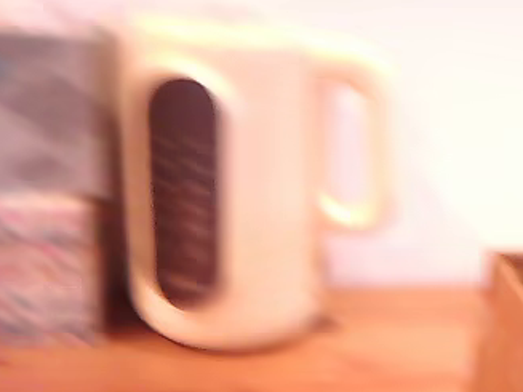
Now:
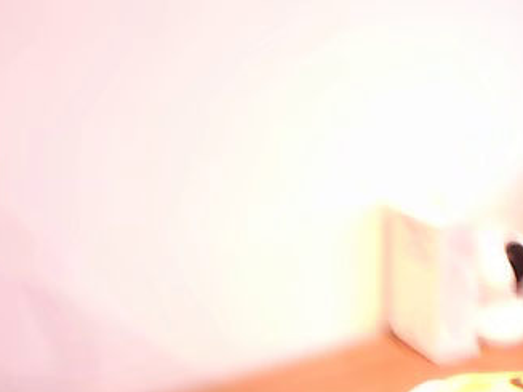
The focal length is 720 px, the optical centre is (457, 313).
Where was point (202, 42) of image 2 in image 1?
out of view
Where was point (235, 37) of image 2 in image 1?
out of view
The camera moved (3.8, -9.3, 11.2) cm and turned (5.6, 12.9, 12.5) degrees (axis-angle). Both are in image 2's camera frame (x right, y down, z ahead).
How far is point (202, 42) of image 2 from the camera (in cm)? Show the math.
In image 1: out of view, so can't triangulate
Depth ≈ 56.6 cm
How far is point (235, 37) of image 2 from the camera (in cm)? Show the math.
In image 1: out of view, so can't triangulate
Depth ≈ 57.9 cm
